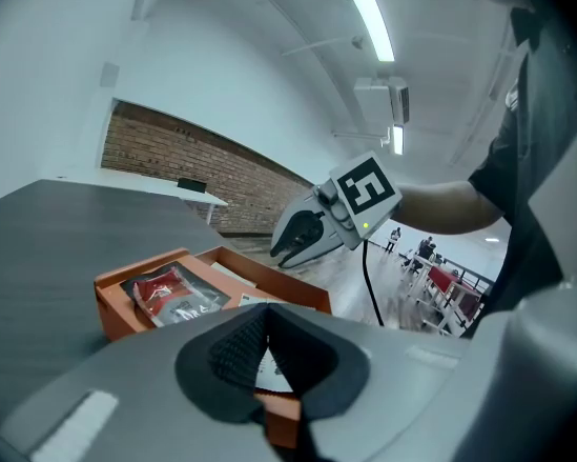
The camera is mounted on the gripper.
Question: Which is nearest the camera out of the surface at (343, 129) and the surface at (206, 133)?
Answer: The surface at (206, 133).

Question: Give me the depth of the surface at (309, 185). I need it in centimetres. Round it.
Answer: 357 cm.

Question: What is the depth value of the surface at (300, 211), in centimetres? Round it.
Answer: 24 cm.

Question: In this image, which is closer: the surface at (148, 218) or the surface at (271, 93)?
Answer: The surface at (148, 218).

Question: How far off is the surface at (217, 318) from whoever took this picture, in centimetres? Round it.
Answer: 8 cm.

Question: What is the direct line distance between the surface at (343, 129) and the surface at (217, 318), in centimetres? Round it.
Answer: 440 cm.

